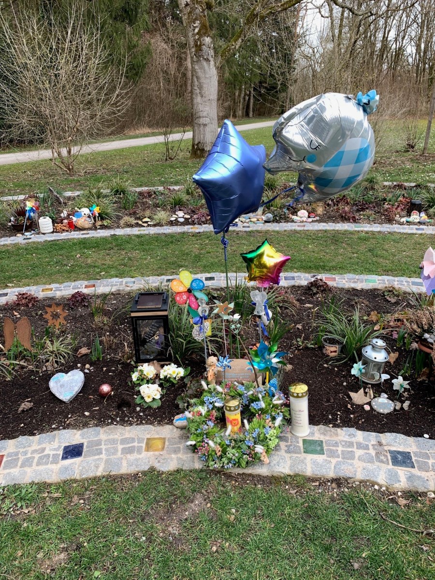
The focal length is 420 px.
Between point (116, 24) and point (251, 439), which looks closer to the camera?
point (251, 439)

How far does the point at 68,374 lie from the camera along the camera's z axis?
346 cm

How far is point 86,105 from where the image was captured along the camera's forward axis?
11977 mm

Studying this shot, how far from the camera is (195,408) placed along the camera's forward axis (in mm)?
2984

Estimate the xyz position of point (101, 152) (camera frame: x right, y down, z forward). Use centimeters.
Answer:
(-452, -537, 1630)

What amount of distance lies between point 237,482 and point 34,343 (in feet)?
7.55

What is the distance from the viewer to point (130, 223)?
767cm

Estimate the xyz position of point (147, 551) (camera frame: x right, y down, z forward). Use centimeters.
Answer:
(-38, 144, 230)

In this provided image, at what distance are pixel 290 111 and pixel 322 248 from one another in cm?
401

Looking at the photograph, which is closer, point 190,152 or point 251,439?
point 251,439

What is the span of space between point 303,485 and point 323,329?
1.59m

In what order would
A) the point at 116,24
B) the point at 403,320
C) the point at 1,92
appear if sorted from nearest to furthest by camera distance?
the point at 403,320
the point at 1,92
the point at 116,24

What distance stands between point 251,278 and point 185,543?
1814 millimetres

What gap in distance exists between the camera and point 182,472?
8.97ft

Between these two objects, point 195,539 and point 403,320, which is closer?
point 195,539

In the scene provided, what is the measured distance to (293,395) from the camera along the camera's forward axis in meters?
2.86

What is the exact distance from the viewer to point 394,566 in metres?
2.19

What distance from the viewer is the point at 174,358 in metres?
3.67

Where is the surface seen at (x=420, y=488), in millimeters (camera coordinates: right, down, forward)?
(1247, 1220, 2568)

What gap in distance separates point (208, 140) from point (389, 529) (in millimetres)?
12034

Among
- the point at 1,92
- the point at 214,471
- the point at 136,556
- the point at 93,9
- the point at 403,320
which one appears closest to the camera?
the point at 136,556

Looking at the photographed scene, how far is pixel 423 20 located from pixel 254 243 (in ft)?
51.1

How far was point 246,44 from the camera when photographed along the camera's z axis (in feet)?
87.5
